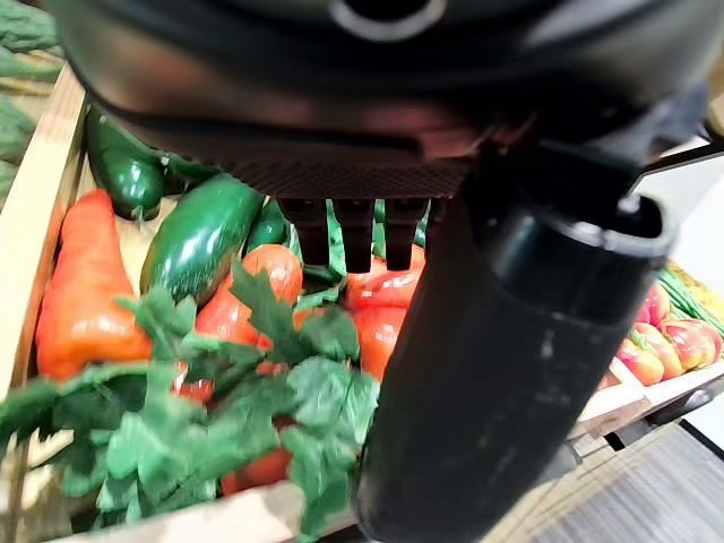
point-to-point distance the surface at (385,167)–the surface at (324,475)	9.5 centimetres
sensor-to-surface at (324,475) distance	10.8 centimetres
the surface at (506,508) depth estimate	7.7 centimetres
